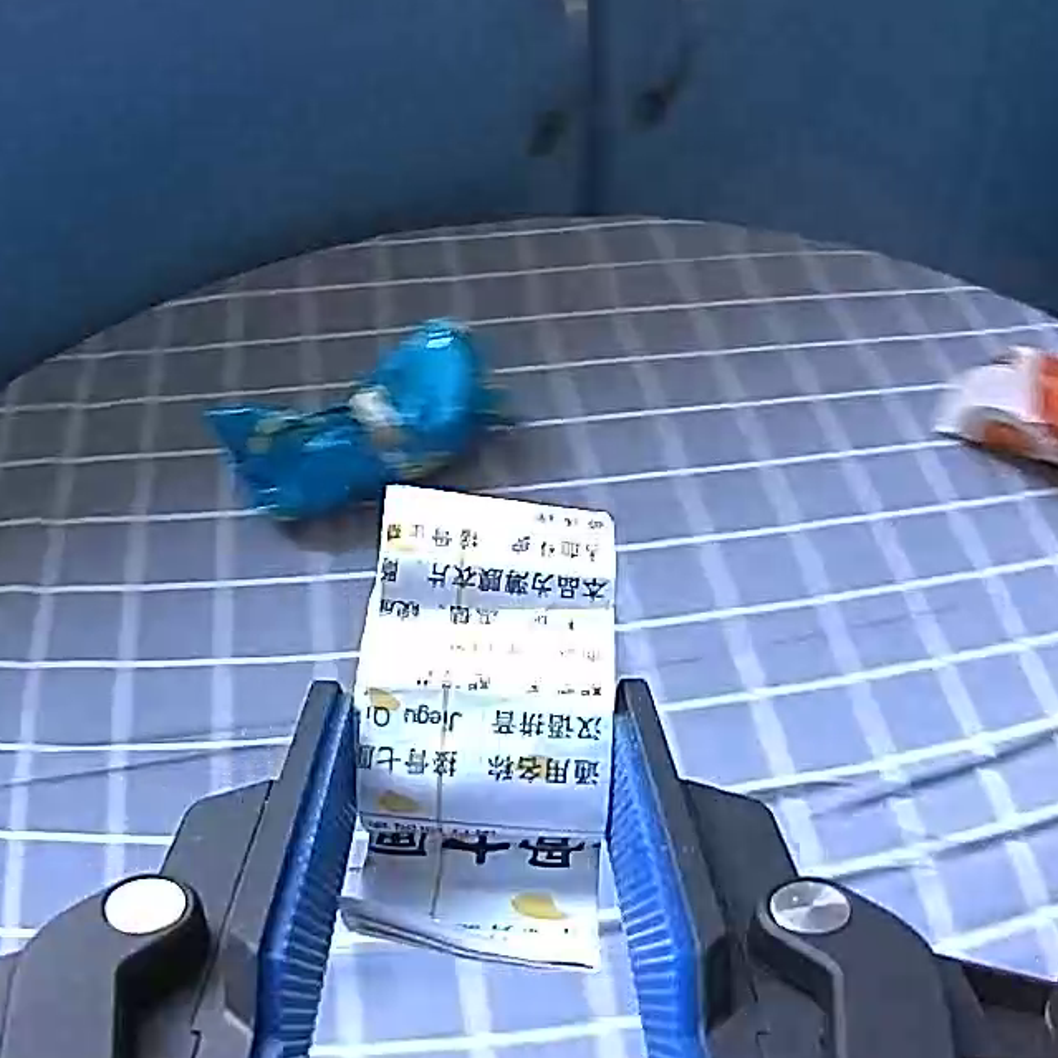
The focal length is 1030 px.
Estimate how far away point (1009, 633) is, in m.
0.251
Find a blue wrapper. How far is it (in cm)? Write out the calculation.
Location: (421, 409)
Opposite edges: (237, 476), (486, 377)
Apparent span = sqrt((486 - 237)**2 + (476 - 377)**2) = 268 px
True span ~ 7.5 cm
Distance from the camera = focal length * true span / apparent span = 1030 * 7.5 / 268 = 28.8 cm
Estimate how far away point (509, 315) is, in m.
0.346
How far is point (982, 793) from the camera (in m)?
0.220
